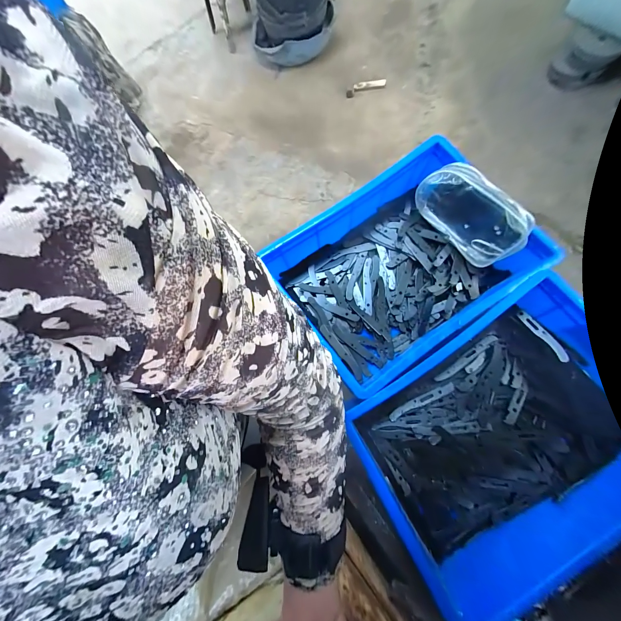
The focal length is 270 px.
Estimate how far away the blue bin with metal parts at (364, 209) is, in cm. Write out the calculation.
Edge pixels: (343, 383), (556, 242)
Physical size ≈ 47.9 cm
Apparent size = sqrt((556 - 343)^2 + (383 - 242)^2) = 255 px
Distance = focal length * physical size / apparent size = 270 * 47.9 / 255 = 50.7 cm
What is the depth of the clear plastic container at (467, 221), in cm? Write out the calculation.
Edge pixels: (433, 172), (514, 253)
Physical size ≈ 20.7 cm
Apparent size = sqrt((514 - 433)^2 + (253 - 172)^2) = 115 px
Distance = focal length * physical size / apparent size = 270 * 20.7 / 115 = 48.6 cm
